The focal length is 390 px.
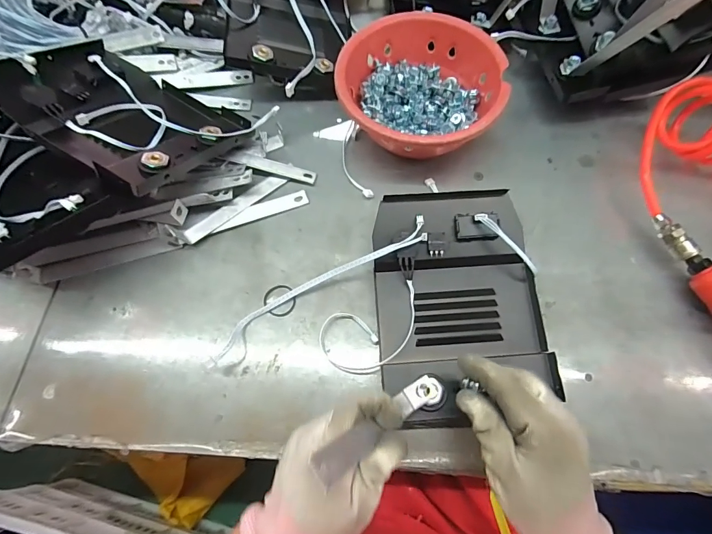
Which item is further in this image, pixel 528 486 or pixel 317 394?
pixel 317 394

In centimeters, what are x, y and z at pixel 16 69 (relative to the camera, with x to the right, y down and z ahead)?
(-32.7, -19.1, 39.8)

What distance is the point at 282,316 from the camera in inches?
15.17

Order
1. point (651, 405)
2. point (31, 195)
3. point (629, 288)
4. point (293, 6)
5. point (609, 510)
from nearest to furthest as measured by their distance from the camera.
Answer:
point (651, 405)
point (629, 288)
point (31, 195)
point (293, 6)
point (609, 510)

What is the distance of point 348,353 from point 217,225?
7.64 inches

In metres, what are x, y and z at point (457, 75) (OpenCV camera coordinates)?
(0.122, -0.231, 0.460)

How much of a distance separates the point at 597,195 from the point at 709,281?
13.5cm

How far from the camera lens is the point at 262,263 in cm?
40.7

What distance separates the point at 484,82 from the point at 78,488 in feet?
4.37

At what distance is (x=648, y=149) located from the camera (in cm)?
38.1

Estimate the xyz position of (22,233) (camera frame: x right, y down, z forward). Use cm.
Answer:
(-28.3, -2.9, 35.1)

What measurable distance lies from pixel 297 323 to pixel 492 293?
0.19 metres

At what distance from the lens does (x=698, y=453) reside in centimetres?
31.8

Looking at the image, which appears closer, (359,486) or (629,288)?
(359,486)

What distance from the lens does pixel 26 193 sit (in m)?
0.42

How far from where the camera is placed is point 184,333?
1.270ft

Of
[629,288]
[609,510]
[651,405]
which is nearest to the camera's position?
[651,405]

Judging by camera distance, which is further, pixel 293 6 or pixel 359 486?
pixel 293 6

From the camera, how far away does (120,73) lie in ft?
1.48

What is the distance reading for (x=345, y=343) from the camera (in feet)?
1.22

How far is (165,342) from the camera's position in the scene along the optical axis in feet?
1.26

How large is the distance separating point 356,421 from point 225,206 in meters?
0.28

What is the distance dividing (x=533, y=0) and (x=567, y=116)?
0.15 metres
